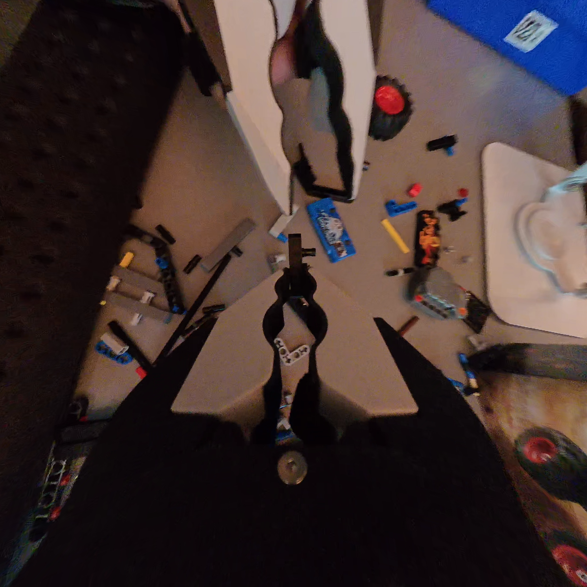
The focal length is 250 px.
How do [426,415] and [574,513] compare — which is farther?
[574,513]

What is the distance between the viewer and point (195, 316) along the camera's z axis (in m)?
0.188

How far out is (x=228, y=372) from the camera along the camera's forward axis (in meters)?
0.073

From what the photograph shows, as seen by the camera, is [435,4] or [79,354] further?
[435,4]

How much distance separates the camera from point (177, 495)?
0.045 meters

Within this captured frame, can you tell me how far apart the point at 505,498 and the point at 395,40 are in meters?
0.429

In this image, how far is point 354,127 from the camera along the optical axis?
14.0 cm

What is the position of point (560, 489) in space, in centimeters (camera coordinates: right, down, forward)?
(20.1, 14.7, 18.7)

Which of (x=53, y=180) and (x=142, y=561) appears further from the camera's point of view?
(x=53, y=180)

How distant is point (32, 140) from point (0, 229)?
0.200ft

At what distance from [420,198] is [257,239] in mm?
182

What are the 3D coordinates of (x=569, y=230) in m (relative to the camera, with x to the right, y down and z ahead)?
(0.346, -0.079, 0.311)

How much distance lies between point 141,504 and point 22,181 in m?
0.206

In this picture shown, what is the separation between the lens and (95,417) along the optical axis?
0.161 meters

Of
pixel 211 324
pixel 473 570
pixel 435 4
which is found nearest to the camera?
pixel 473 570

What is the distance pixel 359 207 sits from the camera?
24.3cm

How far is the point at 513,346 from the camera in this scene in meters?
0.251

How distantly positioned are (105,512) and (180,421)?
0.76 inches

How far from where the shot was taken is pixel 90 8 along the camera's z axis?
184 mm

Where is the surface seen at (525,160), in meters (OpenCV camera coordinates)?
(0.295, -0.169, 0.316)

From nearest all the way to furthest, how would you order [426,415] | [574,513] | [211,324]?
1. [426,415]
2. [211,324]
3. [574,513]

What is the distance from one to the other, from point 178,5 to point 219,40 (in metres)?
0.021

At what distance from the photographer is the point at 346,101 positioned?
13.4 centimetres
